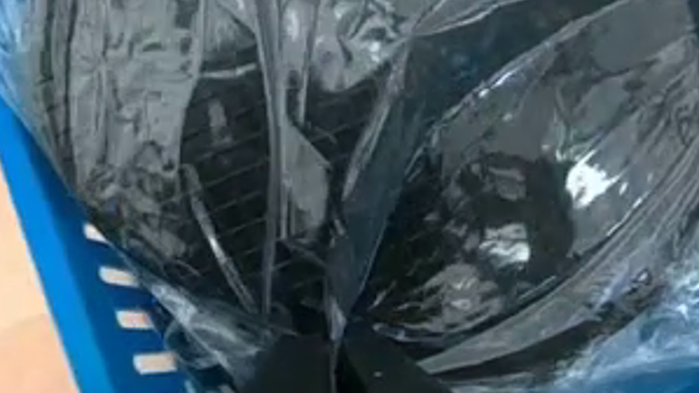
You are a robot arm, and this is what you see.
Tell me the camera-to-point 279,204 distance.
4.1 inches.
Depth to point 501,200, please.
4.2 inches.
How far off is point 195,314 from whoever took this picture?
4.3 inches.
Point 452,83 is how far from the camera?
4.2 inches.
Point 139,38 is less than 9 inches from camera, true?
Yes.
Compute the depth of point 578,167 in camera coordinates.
4.2 inches.
